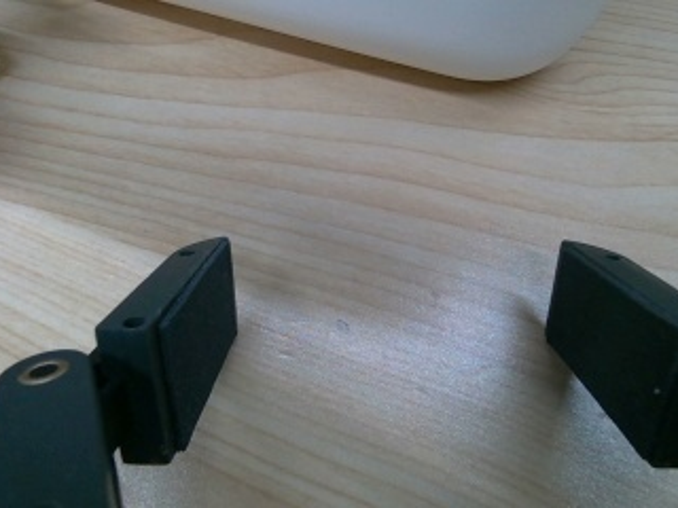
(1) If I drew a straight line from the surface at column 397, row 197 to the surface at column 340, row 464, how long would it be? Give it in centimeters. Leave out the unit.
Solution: 6.5
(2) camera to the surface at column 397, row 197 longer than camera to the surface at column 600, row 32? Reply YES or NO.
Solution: NO
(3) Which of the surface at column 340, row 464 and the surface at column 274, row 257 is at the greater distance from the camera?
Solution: surface at column 274, row 257
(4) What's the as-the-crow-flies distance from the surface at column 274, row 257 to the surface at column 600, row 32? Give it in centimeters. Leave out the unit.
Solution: 13.3
